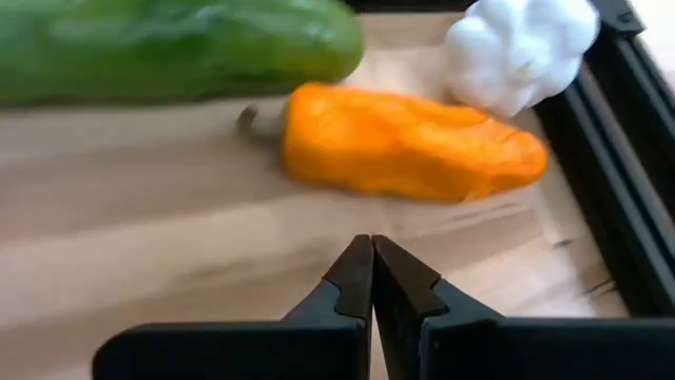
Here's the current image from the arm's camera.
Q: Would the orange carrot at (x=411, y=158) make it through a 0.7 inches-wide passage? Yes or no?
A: no
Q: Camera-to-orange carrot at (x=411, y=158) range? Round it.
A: Roughly 5 inches.
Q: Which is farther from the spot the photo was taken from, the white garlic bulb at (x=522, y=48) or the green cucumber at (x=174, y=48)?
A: Probably the white garlic bulb.
